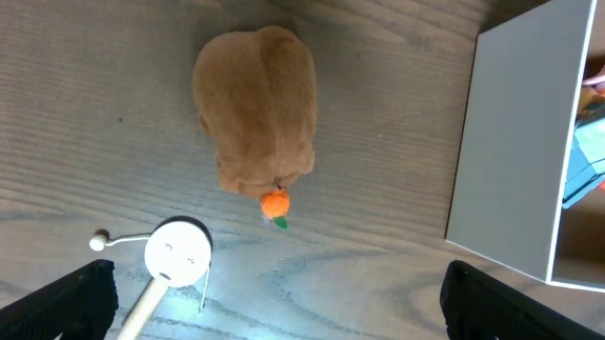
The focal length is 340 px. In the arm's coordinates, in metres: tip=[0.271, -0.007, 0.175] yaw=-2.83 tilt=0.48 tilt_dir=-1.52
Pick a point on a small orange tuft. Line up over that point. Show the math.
Small orange tuft: at (275, 200)
Spot straight below the gripper: (242, 201)
Error right in the image ≈ 0.020 m
Error up in the image ≈ 0.006 m
Image right, in the arm's axes = (cos(yaw), sin(yaw)) = (cos(-2.83), sin(-2.83)) = (-0.952, -0.307)
Image up, in the arm's axes = (-sin(yaw), cos(yaw)) = (0.307, -0.952)
Move = error right * image right + error up * image up = 0.020 * (-0.952, -0.307) + 0.006 * (0.307, -0.952) = (-0.017, -0.012) m
New position = tip + move = (0.271, -0.007) + (-0.017, -0.012) = (0.254, -0.019) m
Distance to move = sqrt((-0.017)^2 + (-0.012)^2) = 0.021 m
Lined up before the move (within 0.02 m)? 0.021 >= 0.02, so no
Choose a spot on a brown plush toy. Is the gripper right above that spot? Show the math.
Brown plush toy: at (254, 77)
Spot straight below the gripper: (242, 201)
Error right in the image ≈ 0.002 m
Error up in the image ≈ 0.081 m
Image right, in the arm's axes = (cos(yaw), sin(yaw)) = (cos(-2.83), sin(-2.83)) = (-0.952, -0.307)
Image up, in the arm's axes = (-sin(yaw), cos(yaw)) = (0.307, -0.952)
Move = error right * image right + error up * image up = 0.002 * (-0.952, -0.307) + 0.081 * (0.307, -0.952) = (0.023, -0.078) m
New position = tip + move = (0.271, -0.007) + (0.023, -0.078) = (0.294, -0.085) m
Distance to move = sqrt(0.023^2 + (-0.078)^2) = 0.081 m
Lined up (within 0.02 m)? 0.081 >= 0.02, so no
